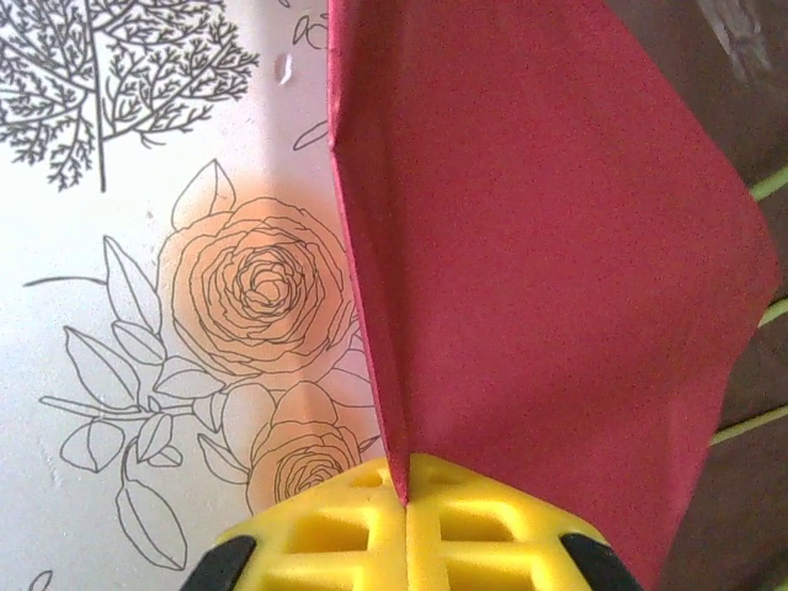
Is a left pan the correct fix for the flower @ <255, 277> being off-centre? yes
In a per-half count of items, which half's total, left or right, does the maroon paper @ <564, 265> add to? right
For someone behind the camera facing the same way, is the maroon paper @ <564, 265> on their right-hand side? yes
